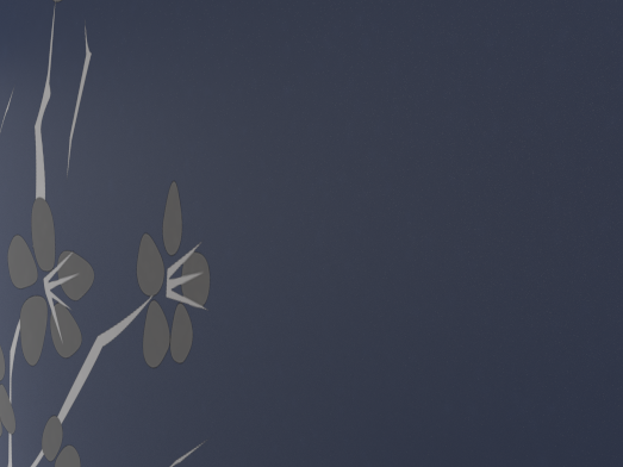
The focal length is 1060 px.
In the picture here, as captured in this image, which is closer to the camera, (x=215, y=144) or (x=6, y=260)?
(x=215, y=144)

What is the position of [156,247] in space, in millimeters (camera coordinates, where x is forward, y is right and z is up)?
(3546, -517, -47)

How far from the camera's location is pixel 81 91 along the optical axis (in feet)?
12.9

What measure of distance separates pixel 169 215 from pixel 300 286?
28.3 inches

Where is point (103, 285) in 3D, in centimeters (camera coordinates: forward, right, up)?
(386, -76, -19)

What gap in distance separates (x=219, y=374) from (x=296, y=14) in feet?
3.70

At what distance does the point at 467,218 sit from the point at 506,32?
43cm

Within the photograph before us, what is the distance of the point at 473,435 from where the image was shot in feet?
8.01

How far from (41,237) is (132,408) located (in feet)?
3.01

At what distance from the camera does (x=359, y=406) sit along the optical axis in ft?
9.05

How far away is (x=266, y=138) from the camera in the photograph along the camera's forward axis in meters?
3.03

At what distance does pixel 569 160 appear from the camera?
7.18 feet

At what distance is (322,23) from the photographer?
2809 mm

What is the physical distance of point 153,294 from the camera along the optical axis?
3579 mm

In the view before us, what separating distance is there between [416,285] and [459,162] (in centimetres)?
33

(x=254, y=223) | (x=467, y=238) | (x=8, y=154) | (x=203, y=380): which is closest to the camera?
(x=467, y=238)

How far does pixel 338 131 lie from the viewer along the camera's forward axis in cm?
278

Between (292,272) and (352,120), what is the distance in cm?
49

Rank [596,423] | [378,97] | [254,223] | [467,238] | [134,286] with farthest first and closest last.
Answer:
[134,286], [254,223], [378,97], [467,238], [596,423]

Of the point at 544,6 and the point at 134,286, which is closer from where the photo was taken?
the point at 544,6

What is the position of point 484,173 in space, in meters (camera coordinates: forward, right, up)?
(2.38, 0.39, 0.14)

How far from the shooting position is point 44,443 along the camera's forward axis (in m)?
4.33

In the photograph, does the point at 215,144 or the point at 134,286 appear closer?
the point at 215,144
